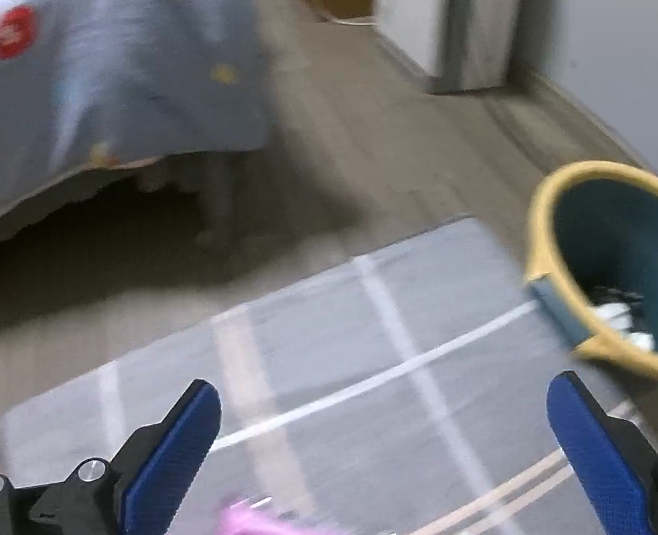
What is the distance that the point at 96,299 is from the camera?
0.66 metres

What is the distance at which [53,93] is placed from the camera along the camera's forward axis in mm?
438

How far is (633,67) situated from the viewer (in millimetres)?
589

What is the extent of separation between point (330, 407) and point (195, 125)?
41.8 centimetres

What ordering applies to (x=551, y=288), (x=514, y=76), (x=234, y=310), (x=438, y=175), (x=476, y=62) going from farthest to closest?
(x=514, y=76) → (x=476, y=62) → (x=438, y=175) → (x=234, y=310) → (x=551, y=288)

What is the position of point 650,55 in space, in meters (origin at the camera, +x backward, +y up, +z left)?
(-0.535, 0.419, -0.605)

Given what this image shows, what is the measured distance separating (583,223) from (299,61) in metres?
0.99

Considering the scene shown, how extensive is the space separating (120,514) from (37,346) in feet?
2.43

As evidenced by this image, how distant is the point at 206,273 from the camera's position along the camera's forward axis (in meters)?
0.67

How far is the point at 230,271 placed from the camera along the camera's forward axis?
667mm

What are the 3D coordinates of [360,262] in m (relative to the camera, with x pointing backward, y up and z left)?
(-0.361, 0.004, -0.028)

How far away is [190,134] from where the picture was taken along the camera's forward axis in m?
0.53

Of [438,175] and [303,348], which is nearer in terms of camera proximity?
[303,348]

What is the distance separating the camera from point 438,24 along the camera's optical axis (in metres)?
0.80

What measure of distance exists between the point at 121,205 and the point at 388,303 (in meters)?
0.69

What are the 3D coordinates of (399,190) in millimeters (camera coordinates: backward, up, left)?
(-747, 143, -128)

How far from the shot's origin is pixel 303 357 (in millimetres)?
315

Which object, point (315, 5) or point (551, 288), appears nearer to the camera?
point (551, 288)

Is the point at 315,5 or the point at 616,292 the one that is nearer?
the point at 616,292

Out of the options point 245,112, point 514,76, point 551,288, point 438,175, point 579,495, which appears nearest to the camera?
point 579,495

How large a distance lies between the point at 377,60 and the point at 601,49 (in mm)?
636

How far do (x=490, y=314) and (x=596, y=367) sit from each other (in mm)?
101

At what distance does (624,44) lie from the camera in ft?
1.92
